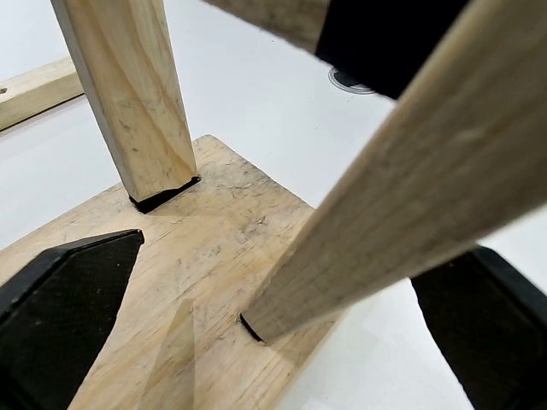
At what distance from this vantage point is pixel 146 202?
0.156 m

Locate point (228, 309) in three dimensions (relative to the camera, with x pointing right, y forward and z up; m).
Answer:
(-0.020, 0.124, -0.042)

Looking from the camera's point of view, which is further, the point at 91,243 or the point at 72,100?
the point at 72,100

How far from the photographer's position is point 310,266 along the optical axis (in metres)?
0.068

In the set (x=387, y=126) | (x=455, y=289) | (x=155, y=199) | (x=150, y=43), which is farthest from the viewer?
(x=155, y=199)

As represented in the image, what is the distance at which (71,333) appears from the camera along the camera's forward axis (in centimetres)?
6.3

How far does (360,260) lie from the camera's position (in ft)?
0.202

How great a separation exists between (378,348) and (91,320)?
124 millimetres

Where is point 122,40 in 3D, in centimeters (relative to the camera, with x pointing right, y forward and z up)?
(-6.0, 10.4, 7.3)

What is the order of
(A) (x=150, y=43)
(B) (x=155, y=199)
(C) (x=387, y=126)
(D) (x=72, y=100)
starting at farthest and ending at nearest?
(D) (x=72, y=100) > (B) (x=155, y=199) > (A) (x=150, y=43) > (C) (x=387, y=126)

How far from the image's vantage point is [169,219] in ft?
0.504

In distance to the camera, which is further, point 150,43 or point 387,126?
point 150,43

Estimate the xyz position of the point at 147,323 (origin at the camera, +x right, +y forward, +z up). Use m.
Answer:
(-0.057, 0.119, -0.047)

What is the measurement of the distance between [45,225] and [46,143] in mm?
95

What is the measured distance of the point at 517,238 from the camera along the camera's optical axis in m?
0.168

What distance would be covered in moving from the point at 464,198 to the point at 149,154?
5.57 inches

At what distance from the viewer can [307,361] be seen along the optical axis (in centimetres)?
11.6

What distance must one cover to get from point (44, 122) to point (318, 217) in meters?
0.267

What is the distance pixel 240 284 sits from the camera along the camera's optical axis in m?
0.131

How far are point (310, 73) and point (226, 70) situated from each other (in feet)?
0.288

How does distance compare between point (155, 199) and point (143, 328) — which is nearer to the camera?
point (143, 328)

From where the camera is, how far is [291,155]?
204mm

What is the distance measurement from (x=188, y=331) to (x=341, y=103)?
0.755 ft
